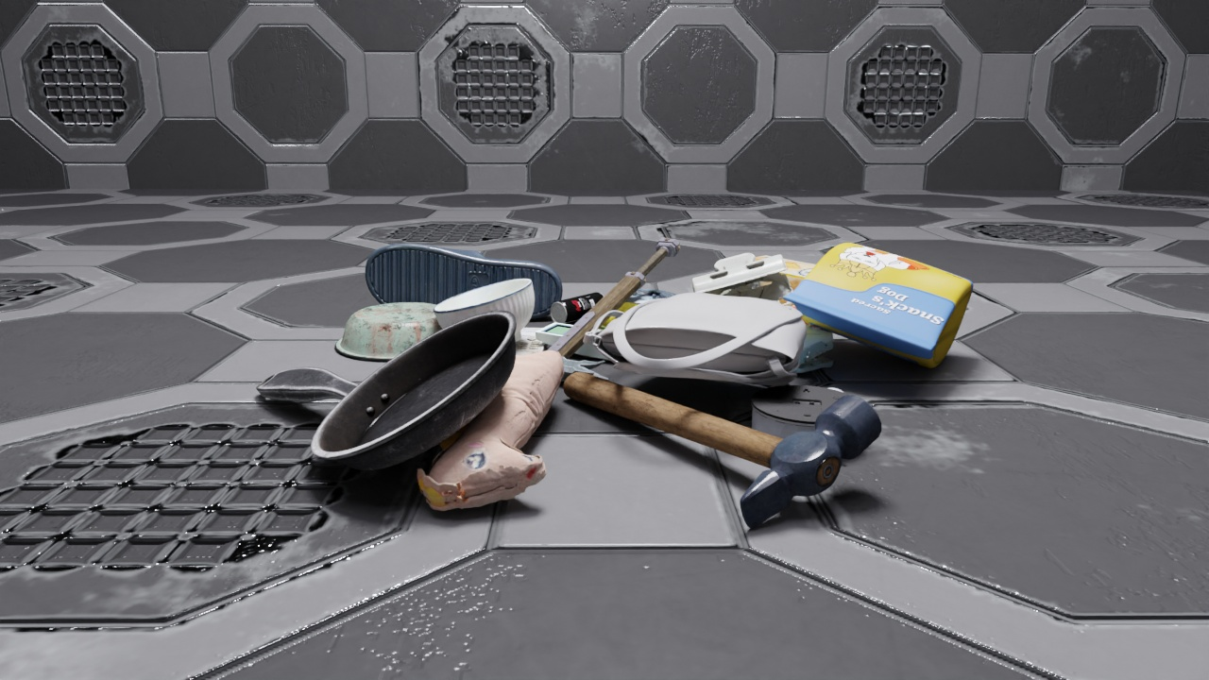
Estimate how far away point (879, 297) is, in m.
0.89
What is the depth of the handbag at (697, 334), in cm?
81.1
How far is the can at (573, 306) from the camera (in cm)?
116.5
